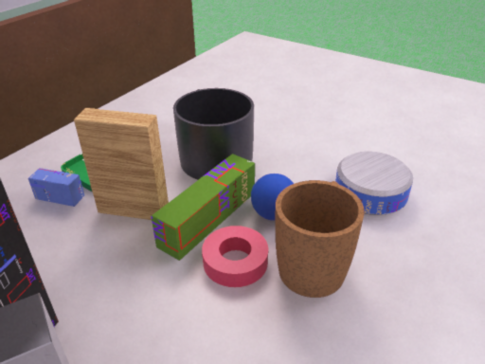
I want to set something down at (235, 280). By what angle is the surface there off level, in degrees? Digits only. 90
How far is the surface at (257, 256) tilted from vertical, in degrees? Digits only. 90
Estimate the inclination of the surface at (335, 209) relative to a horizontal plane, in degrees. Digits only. 88
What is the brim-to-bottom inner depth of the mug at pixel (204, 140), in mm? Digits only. 78
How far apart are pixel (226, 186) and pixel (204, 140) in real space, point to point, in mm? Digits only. 72
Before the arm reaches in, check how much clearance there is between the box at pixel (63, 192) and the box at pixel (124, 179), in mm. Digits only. 30
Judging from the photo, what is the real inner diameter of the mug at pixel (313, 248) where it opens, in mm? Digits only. 67
